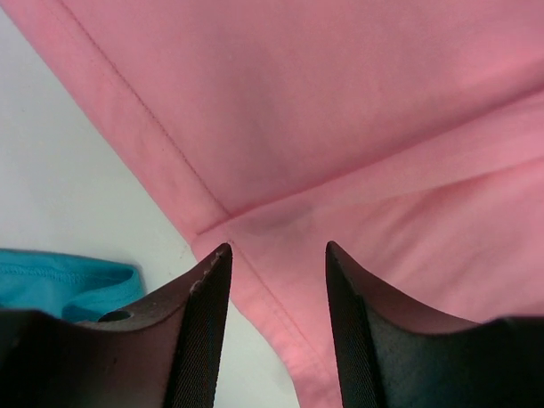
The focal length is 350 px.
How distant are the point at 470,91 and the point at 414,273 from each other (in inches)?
3.40

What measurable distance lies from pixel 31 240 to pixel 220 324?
15.4 centimetres

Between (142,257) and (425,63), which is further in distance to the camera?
(142,257)

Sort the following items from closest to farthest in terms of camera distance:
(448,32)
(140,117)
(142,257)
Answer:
1. (448,32)
2. (140,117)
3. (142,257)

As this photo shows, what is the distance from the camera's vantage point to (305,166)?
0.522ft

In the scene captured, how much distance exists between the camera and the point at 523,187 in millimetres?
145

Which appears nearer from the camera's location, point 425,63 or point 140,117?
point 425,63

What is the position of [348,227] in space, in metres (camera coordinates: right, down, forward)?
(0.037, 0.011, 0.168)

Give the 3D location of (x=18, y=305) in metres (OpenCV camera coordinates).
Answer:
(-0.166, 0.066, 0.229)

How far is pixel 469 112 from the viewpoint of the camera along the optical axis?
13.7 cm

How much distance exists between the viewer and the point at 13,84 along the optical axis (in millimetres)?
168

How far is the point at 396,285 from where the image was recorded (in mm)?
174

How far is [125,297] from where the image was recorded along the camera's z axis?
7.67 inches

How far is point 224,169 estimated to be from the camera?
16.7 centimetres

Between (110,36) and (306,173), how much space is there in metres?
0.104

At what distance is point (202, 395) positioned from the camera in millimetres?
97

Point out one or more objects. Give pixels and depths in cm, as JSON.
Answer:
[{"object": "pink shirt", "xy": [345, 125], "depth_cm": 14.8}]

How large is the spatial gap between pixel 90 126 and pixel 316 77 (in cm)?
11.1
